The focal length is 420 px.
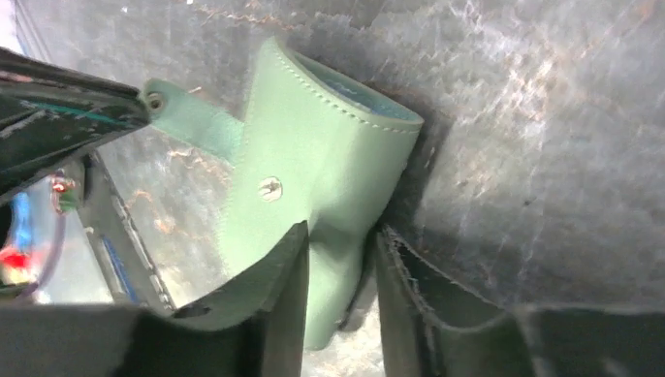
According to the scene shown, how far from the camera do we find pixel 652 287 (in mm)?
94

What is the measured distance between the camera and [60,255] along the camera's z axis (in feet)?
2.046

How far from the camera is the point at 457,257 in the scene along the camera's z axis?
13.2 centimetres

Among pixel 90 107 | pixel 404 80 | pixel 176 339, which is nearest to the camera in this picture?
pixel 176 339

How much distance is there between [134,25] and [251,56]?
159 millimetres

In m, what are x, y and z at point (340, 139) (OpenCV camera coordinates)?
(0.003, -0.015, 0.126)

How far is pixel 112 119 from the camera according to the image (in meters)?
0.175

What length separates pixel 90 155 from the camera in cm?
43.3

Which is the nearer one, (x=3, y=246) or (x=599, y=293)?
(x=599, y=293)

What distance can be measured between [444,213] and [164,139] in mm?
224

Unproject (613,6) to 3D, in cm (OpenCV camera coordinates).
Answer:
(6.4, -4.2, 9.2)

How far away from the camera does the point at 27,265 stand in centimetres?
90.4

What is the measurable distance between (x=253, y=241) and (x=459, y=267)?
3.35 inches

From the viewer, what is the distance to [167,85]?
0.602 ft

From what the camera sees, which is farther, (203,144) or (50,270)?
(50,270)

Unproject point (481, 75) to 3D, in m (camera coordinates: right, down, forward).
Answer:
(0.043, -0.032, 0.118)

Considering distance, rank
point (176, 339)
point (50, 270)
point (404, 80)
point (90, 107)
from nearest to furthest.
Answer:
point (176, 339) < point (404, 80) < point (90, 107) < point (50, 270)

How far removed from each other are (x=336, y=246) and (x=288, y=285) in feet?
0.185

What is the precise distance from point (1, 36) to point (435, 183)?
2.627ft

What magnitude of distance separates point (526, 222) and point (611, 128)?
0.105ft

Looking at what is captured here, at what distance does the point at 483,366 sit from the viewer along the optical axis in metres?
0.042

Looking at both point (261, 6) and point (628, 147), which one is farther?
point (261, 6)

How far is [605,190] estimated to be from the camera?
0.323ft
